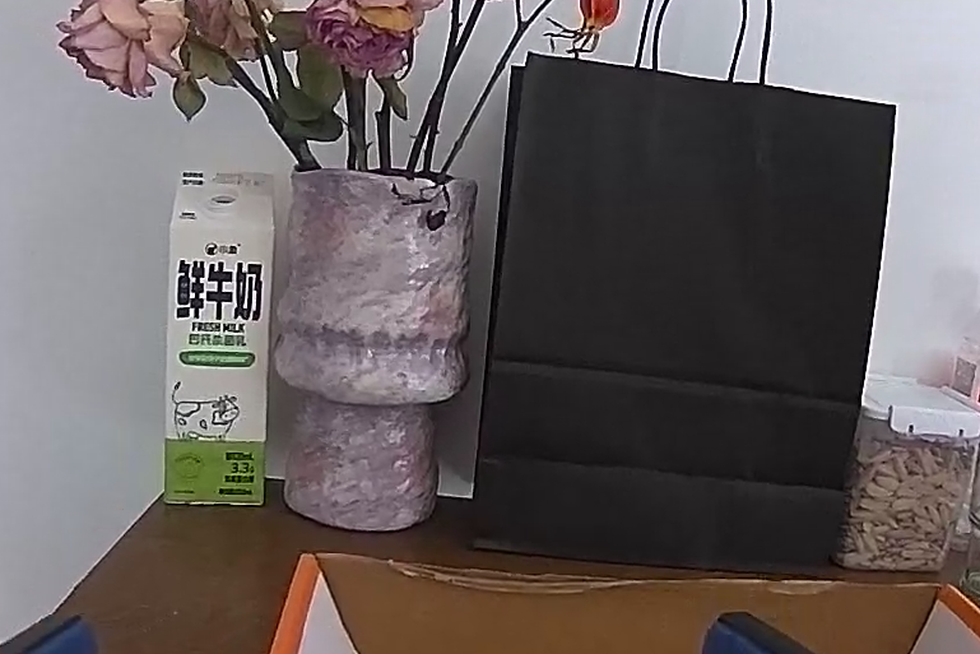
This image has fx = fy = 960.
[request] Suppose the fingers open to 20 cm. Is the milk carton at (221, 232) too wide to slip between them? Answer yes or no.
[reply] no
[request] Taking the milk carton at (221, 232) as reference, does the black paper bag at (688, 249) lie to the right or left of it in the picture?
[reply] right
